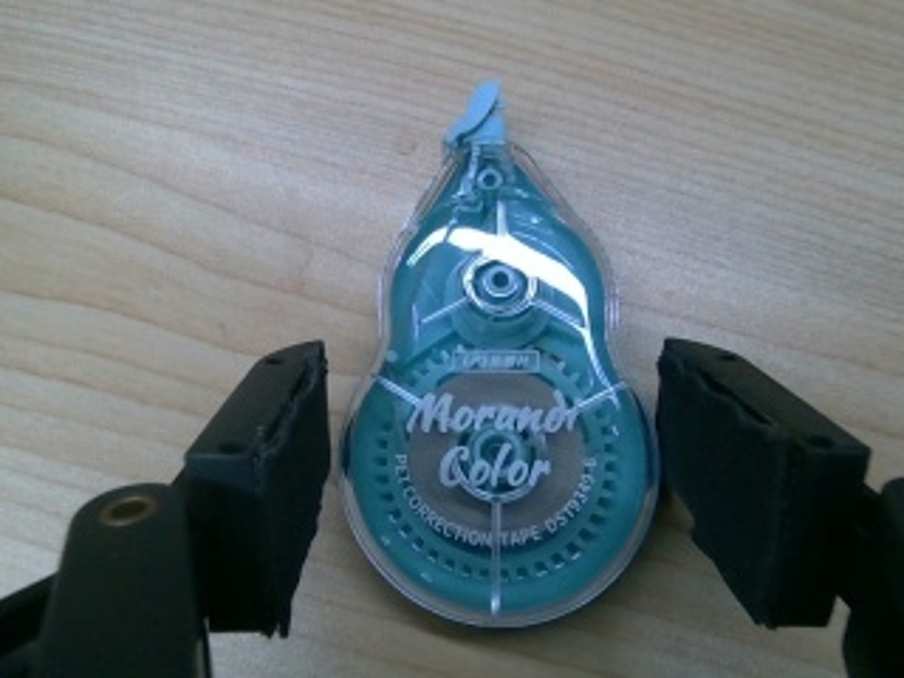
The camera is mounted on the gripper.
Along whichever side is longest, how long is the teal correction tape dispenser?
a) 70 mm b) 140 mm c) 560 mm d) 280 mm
a
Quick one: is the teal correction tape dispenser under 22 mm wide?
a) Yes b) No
b
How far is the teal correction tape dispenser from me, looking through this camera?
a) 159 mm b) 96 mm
b
